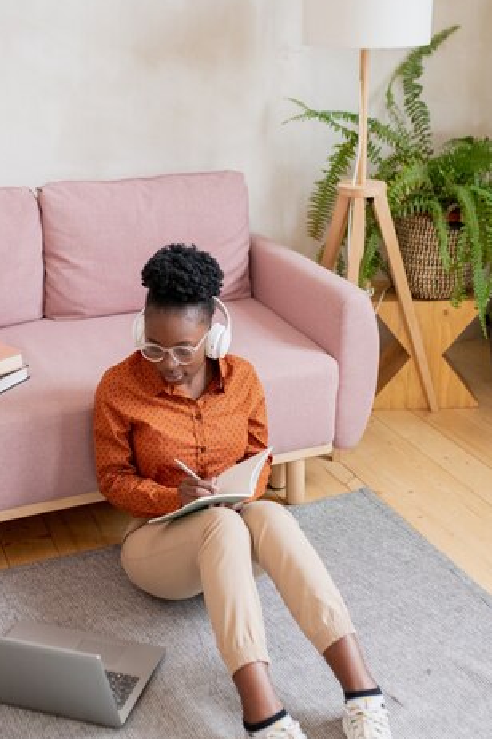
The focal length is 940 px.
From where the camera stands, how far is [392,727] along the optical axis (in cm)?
181

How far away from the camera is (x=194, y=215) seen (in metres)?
2.82

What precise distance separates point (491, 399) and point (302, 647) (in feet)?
4.95

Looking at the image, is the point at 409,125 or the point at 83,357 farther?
the point at 409,125

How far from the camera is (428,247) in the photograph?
3017 millimetres

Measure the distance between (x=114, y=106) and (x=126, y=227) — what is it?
1.46ft

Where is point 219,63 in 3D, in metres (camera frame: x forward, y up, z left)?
(3.01, 0.97, 0.08)

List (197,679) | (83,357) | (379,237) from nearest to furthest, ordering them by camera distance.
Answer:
(197,679) → (83,357) → (379,237)

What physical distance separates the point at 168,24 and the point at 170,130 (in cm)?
31

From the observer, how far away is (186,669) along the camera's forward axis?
197cm

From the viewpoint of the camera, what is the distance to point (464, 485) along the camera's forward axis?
2694mm

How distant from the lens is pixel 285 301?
275 centimetres

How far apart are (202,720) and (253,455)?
60cm

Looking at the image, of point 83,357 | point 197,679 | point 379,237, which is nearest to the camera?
point 197,679

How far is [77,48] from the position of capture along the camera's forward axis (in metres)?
2.82

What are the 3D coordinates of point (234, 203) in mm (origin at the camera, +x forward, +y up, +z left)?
(2896, 507, 37)

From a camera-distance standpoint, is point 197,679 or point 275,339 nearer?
point 197,679

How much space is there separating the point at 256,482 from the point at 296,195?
1573 millimetres

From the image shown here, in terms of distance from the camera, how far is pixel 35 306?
272cm

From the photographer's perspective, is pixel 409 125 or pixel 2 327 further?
pixel 409 125

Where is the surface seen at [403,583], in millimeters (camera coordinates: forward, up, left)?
(2244, -513, -378)

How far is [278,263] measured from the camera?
2790 mm

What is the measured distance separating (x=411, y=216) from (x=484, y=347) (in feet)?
2.91
